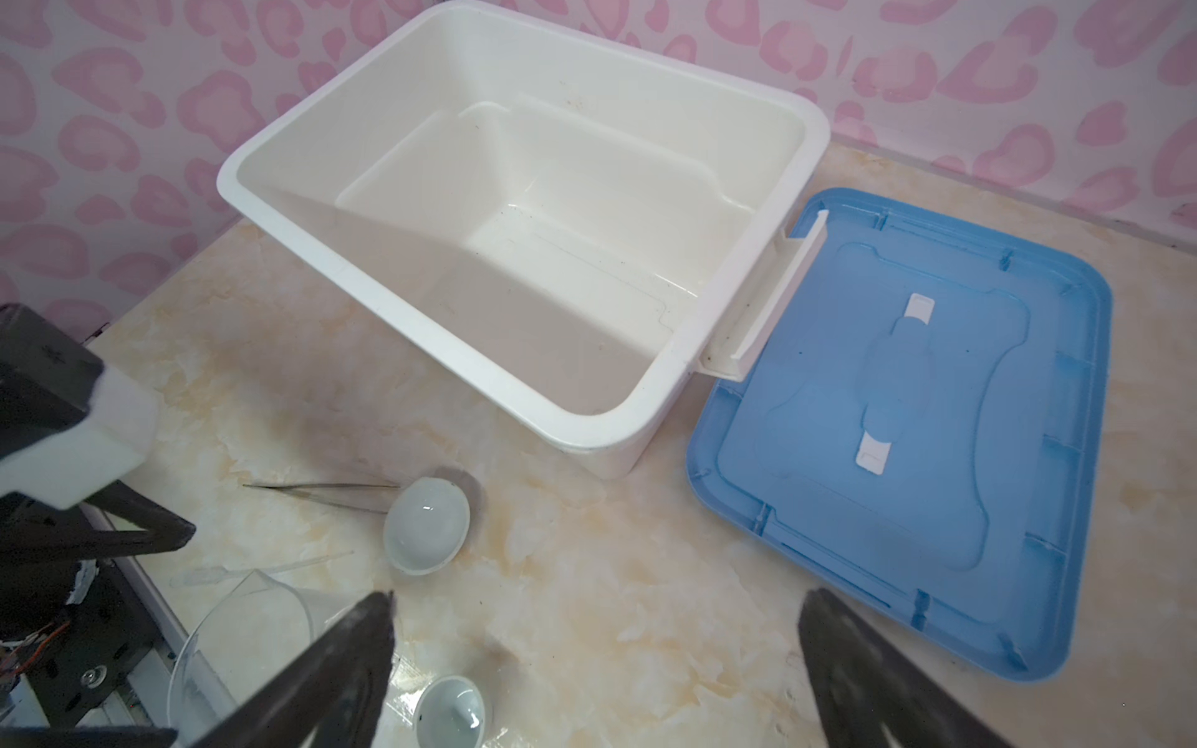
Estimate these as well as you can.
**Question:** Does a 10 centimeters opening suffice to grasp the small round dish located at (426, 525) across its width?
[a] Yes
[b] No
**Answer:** a

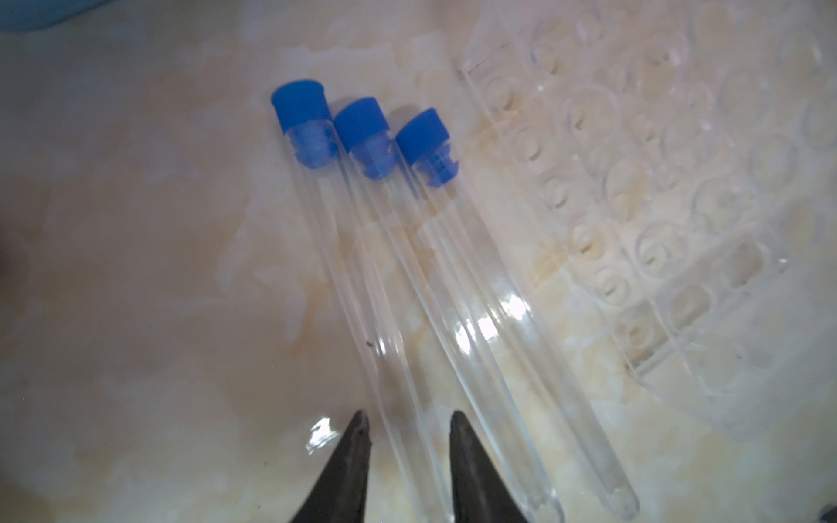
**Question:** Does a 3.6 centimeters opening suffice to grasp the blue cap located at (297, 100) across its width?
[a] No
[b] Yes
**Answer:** b

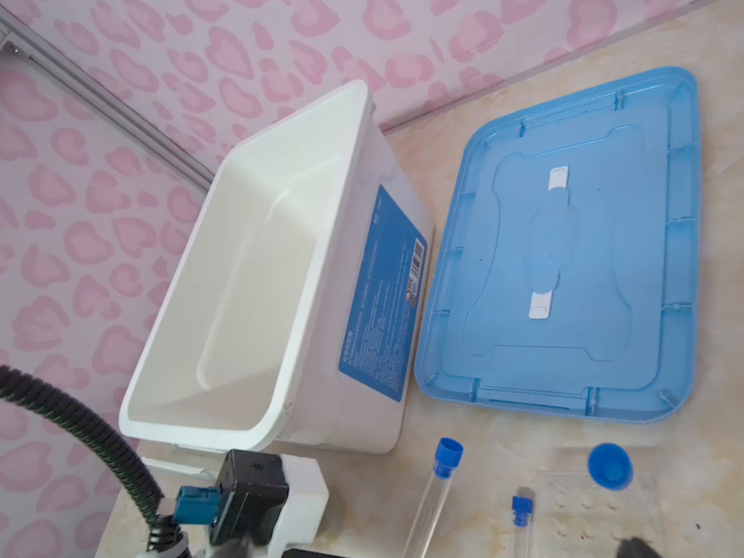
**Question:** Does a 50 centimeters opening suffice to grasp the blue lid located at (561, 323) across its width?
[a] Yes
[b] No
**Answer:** a

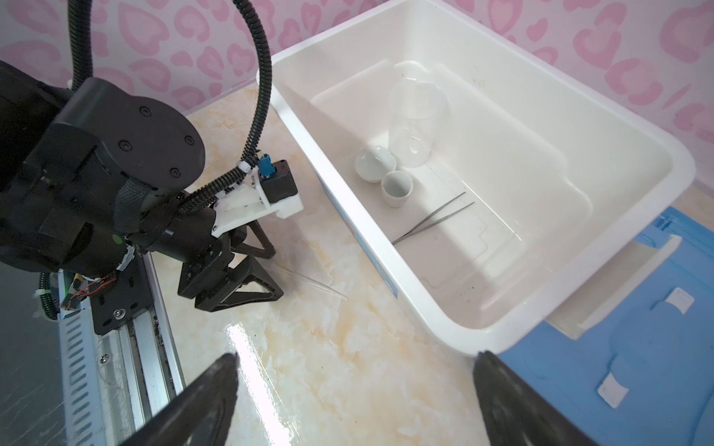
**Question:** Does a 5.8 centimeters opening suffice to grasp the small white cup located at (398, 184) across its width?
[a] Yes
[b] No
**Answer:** a

